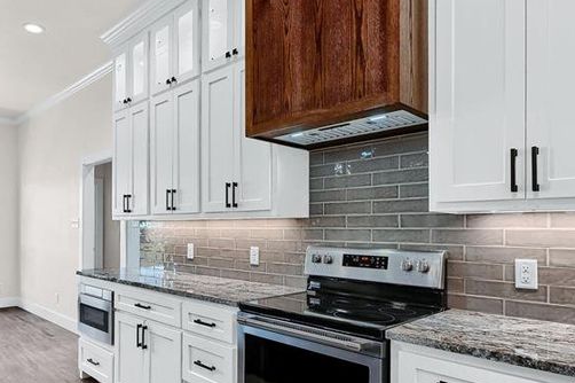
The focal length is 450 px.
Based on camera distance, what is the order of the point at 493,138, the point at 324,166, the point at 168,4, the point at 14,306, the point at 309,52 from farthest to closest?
1. the point at 14,306
2. the point at 168,4
3. the point at 324,166
4. the point at 309,52
5. the point at 493,138

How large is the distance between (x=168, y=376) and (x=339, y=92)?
1.91 m

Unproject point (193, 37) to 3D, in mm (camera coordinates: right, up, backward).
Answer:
(-662, 1037, -3136)

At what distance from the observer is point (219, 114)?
9.45 feet

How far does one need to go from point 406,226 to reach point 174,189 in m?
1.60

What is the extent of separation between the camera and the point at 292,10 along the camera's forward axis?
7.66 ft

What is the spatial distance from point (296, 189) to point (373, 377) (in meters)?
1.22

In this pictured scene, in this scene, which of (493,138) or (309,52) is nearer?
(493,138)

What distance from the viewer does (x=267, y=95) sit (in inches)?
94.5

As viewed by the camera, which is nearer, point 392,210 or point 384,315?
point 384,315

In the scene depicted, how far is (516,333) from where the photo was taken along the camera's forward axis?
177 cm

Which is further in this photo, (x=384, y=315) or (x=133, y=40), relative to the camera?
(x=133, y=40)

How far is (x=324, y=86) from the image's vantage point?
2.18 metres

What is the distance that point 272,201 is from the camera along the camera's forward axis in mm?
2611

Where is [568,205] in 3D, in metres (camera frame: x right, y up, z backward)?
(0.95, -0.06, -1.76)

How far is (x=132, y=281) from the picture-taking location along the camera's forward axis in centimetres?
292

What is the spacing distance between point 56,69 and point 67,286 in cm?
259

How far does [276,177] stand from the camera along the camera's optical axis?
8.59 ft

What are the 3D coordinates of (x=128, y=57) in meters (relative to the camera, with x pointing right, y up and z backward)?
(-1.35, 1.12, -3.78)

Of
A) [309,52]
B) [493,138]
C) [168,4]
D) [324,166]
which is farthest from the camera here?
[168,4]

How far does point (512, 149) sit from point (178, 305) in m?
1.84

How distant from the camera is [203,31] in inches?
121

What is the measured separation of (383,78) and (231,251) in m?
1.71
